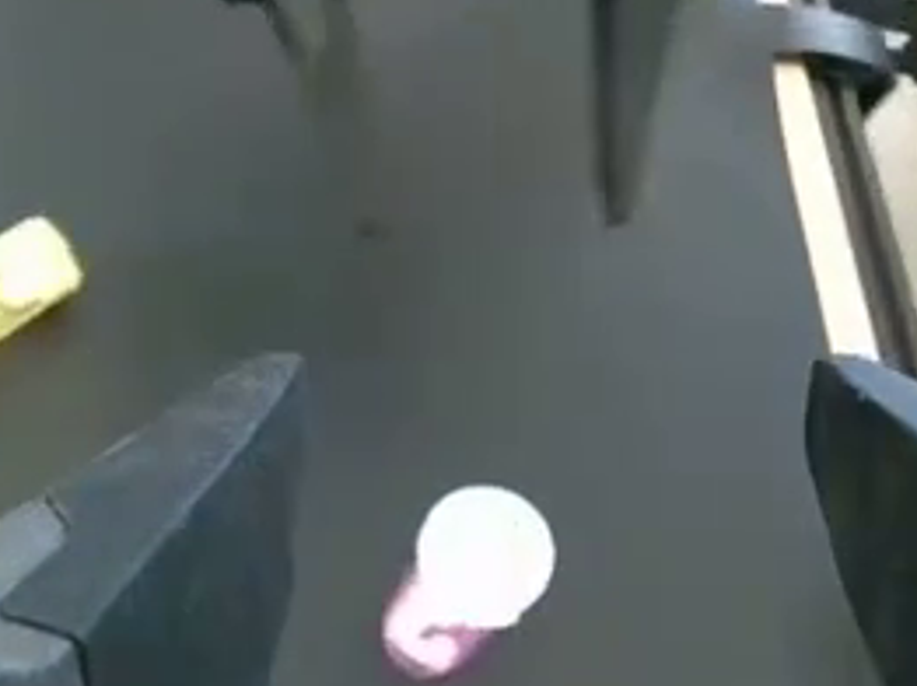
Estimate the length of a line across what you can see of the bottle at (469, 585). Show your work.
Real size ≈ 2.4 cm
Opposite edges: (413, 563), (526, 609)
Size in pixels = √((526 - 413)² + (609 - 563)²) = 122 px
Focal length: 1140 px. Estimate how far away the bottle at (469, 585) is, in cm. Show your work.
Depth = focal length · real size / size in pixels = 1140 · 2.4 / 122 = 22.4 cm
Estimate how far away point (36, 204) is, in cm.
32.2
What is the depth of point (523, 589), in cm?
22.6
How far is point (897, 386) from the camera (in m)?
0.094
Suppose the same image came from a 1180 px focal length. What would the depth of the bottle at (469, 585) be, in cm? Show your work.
Depth = focal length · real size / size in pixels = 1180 · 2.4 / 122 = 23.2 cm
